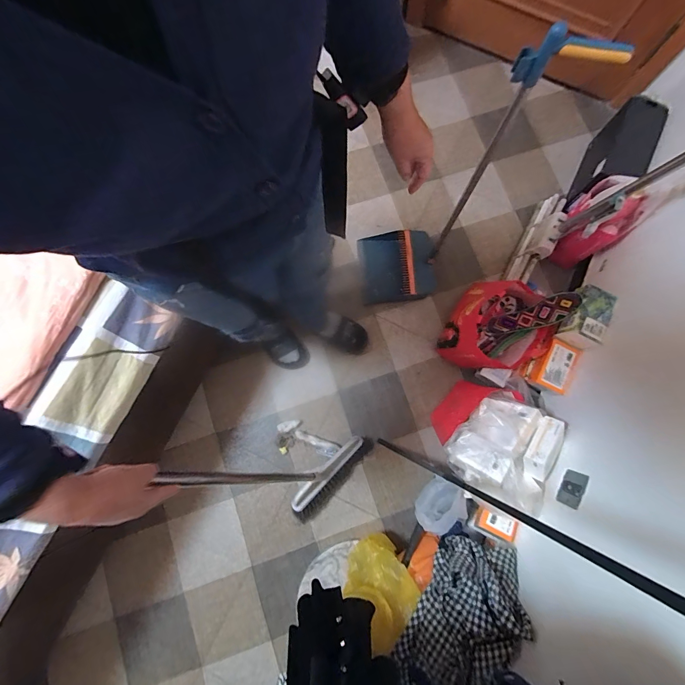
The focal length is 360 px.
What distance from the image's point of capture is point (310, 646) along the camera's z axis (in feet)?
2.208

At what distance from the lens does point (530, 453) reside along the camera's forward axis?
34.76 inches

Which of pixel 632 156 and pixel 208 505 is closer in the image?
pixel 208 505

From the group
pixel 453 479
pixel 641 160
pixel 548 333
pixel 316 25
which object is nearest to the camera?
pixel 316 25

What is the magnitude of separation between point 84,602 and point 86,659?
145 mm

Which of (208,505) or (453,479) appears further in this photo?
(208,505)

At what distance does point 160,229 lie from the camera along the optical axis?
0.237 meters

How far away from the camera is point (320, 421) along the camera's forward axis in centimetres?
119.5

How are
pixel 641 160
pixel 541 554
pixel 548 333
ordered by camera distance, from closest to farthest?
pixel 541 554, pixel 548 333, pixel 641 160

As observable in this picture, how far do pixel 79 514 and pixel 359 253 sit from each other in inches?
44.85

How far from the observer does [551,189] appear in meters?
1.354

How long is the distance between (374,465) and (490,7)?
170.6 cm

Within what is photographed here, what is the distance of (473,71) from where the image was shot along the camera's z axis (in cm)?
145.4

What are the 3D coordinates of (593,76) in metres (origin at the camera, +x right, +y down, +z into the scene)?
(0.957, -1.015, 1.368)

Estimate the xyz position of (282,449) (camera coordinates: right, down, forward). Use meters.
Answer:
(-0.198, 0.355, 1.187)

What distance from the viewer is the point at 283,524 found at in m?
1.140

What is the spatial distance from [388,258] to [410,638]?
1082 mm

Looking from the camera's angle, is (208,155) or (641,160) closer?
(208,155)

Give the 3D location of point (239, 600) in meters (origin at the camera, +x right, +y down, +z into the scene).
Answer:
(-0.312, 0.784, 1.089)

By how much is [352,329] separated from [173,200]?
3.499 ft

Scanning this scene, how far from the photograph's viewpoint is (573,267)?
4.353 feet

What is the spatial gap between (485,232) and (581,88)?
0.672 meters

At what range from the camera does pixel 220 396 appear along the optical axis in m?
1.219
